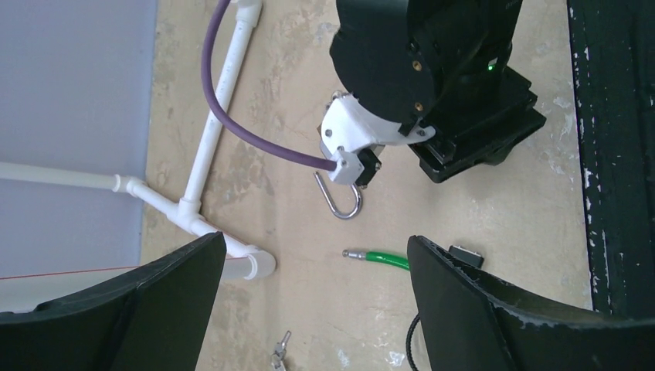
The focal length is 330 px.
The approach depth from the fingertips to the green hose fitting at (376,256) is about 115 millimetres.
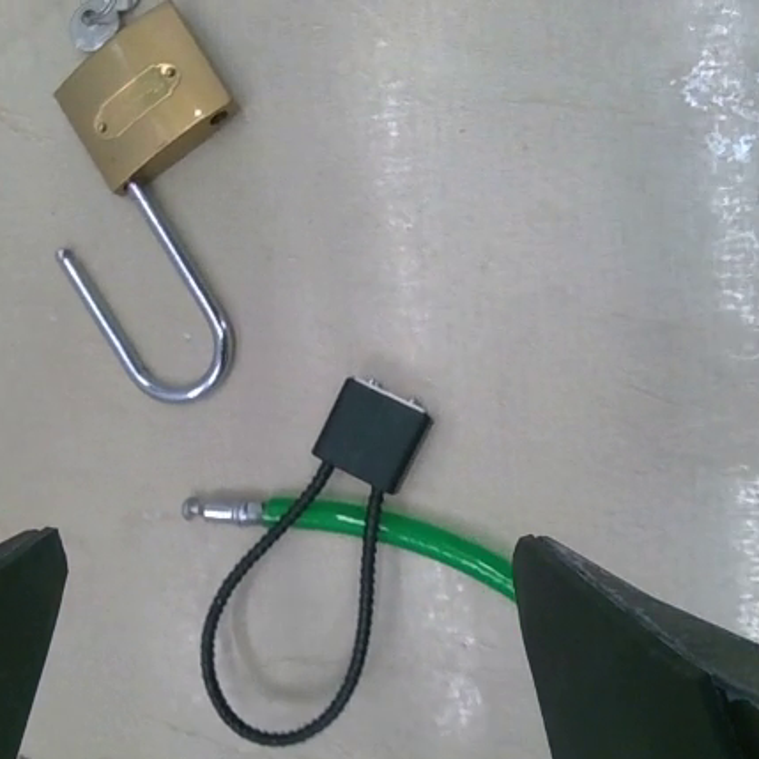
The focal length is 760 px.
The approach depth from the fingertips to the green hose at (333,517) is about 82 millimetres.
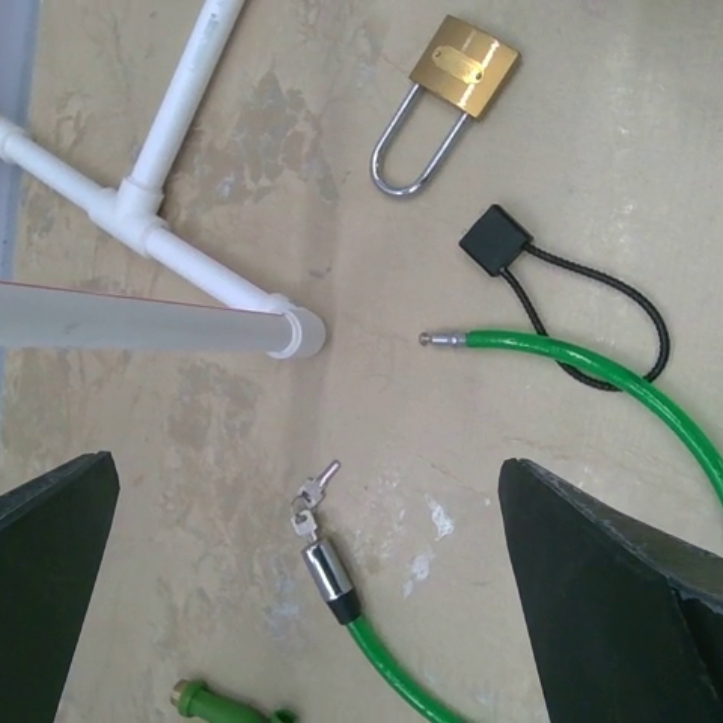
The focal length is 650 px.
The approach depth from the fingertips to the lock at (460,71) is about 325 millimetres.
